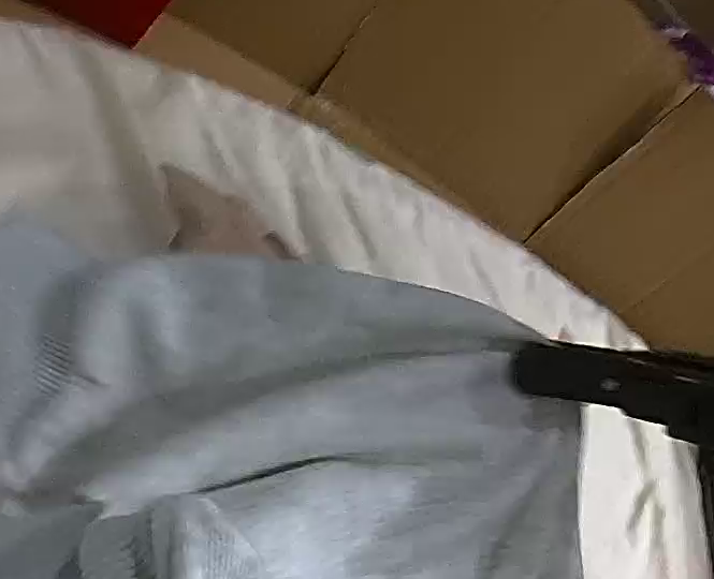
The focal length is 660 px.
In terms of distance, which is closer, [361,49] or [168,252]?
[168,252]

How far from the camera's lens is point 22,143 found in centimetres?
28.2

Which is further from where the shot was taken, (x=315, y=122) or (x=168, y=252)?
(x=315, y=122)

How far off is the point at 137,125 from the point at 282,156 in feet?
0.311

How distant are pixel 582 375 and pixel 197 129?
0.260m

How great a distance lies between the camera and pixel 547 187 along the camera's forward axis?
0.530 m

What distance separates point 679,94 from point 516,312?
22.3cm

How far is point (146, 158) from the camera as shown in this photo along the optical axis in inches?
12.89

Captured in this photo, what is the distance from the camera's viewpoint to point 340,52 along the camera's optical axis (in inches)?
19.79

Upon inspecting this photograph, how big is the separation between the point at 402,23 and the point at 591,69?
142mm

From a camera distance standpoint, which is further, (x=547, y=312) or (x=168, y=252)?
(x=547, y=312)

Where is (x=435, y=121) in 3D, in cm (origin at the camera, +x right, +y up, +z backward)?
(6.6, 13.4, -51.5)

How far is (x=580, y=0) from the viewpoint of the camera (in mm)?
437

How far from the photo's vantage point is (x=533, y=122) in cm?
50.0

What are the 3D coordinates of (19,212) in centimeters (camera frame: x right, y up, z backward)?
(-13.9, 3.9, -25.7)

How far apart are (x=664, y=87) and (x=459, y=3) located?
0.163 metres

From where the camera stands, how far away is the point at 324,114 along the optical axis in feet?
1.609

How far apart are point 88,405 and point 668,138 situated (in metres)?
0.467

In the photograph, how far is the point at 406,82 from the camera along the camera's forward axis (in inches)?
19.69

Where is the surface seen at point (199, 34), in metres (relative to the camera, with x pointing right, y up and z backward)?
(-0.108, 0.204, -0.485)

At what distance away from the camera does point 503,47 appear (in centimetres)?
47.2
